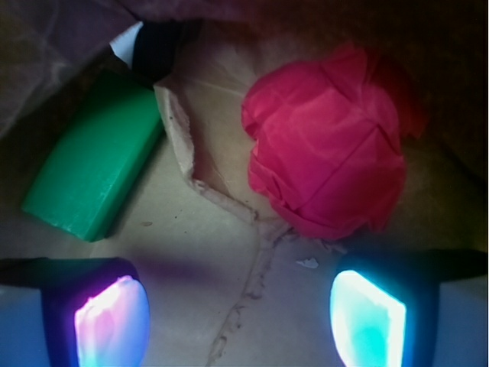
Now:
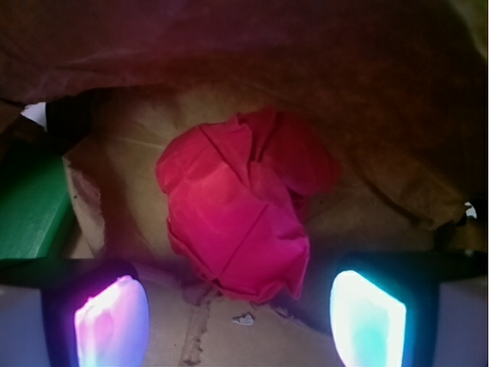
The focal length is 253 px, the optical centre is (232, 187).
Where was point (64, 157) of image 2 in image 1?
[155, 86]
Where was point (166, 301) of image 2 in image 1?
[233, 236]
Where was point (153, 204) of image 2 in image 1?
[228, 144]
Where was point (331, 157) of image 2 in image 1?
[423, 105]
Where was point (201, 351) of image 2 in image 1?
[263, 287]
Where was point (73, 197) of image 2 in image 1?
[169, 118]
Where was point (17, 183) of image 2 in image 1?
[103, 108]
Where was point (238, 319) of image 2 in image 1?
[303, 261]
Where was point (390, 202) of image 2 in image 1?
[462, 168]
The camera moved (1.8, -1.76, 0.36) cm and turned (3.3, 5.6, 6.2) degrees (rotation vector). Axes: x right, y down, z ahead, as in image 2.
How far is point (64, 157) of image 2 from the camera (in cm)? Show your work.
Same point in image 1: (155, 86)
Lens distortion: too large to triangulate
Estimated depth ≈ 8.3 cm
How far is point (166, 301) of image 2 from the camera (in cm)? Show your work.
Same point in image 1: (233, 236)
Lens distortion: small
Without the rotation = (233, 236) rotated by (-3.3, -5.6, -6.2) degrees = (214, 252)
Disparity in y = 252 - 301 = -49 px
Pixels from centre = 252 - 187 = 65 px
Depth = (focal length * move down - pixels from centre * move ahead) / disparity = (253 * (-1.76) - 65 * 0.36) / (-49) = (-445.28 - 23.4) / (-49) = -468.68 / (-49) = 9.6 cm
